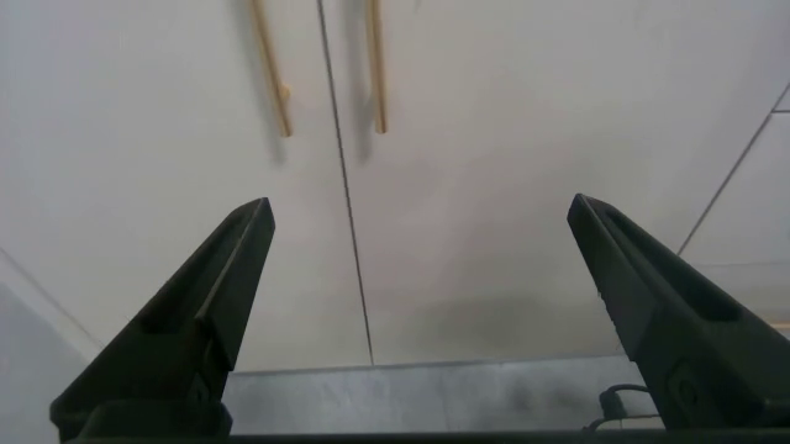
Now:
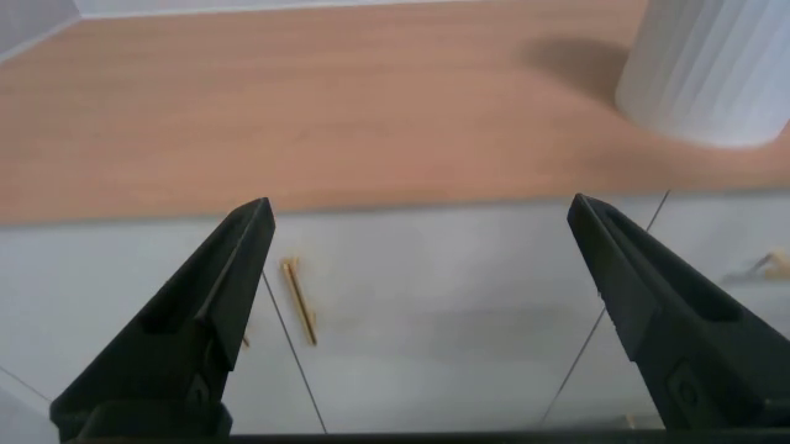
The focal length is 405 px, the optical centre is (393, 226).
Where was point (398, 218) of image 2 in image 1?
out of view
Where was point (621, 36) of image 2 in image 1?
out of view
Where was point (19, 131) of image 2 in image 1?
out of view
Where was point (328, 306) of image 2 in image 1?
[413, 54]
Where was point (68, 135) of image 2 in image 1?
out of view
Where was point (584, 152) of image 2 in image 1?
out of view
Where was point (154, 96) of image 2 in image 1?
out of view
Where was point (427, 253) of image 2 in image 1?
out of view
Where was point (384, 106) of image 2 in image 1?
out of view
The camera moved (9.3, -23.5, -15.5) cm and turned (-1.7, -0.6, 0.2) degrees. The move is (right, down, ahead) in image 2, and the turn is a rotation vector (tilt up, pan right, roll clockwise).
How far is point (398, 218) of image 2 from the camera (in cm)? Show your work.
Match in image 1: out of view, so can't triangulate
Depth ~ 36.2 cm
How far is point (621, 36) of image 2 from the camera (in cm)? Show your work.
Match in image 1: out of view, so can't triangulate
Depth ~ 62.2 cm
